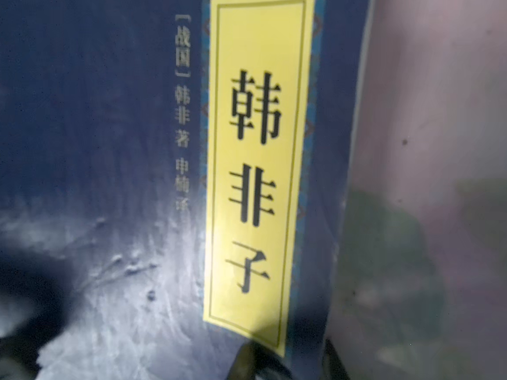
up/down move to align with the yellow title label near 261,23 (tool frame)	Up 3.4 inches.
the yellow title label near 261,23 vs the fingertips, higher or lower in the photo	Higher.
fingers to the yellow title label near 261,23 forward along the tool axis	0.6 inches.
